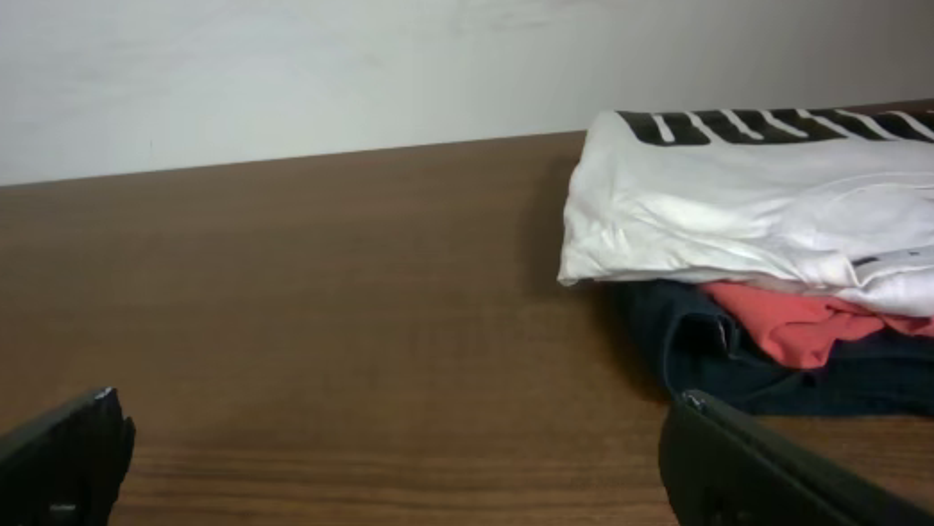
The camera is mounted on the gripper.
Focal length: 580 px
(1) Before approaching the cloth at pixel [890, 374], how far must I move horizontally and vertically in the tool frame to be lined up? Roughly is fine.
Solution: right by 23 centimeters / down by 11 centimeters
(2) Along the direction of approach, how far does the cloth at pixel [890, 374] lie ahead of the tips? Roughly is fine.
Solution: 14 centimeters
